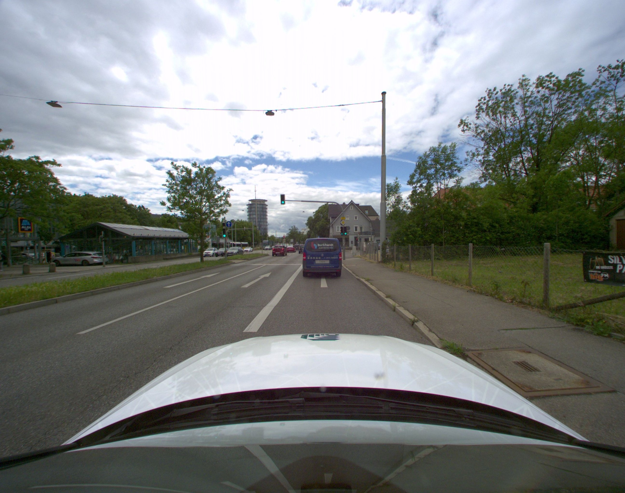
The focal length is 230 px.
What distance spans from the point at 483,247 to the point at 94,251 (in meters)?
34.9

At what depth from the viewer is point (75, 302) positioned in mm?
6581

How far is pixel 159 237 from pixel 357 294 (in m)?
32.4

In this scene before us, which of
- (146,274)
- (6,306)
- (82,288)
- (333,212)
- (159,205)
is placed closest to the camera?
(6,306)

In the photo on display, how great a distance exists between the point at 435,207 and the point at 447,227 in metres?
1.84

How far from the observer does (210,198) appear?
51.7ft

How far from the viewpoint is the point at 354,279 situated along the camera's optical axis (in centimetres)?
1021

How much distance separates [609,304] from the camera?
4.42 m

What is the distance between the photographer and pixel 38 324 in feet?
15.4

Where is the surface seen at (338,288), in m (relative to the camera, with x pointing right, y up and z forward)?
(0.76, -1.50, 8.06)

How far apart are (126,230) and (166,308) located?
2840 centimetres

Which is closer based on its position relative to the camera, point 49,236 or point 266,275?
point 266,275

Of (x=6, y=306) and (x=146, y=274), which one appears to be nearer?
(x=6, y=306)

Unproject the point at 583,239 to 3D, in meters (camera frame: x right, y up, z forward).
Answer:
(17.91, 0.39, 15.70)

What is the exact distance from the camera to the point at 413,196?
52.0 ft

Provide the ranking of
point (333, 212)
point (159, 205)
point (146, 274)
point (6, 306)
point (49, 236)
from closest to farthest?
point (6, 306) < point (146, 274) < point (159, 205) < point (49, 236) < point (333, 212)

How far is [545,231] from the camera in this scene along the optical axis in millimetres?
15483

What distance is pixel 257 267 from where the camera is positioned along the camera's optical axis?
16802 mm

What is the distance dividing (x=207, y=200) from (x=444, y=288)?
18.2 metres

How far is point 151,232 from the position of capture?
31.8 meters

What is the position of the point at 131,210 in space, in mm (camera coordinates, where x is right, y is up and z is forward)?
(-52545, 9630, 66394)

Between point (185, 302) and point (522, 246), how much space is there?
19232mm

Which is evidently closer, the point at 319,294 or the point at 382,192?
the point at 319,294
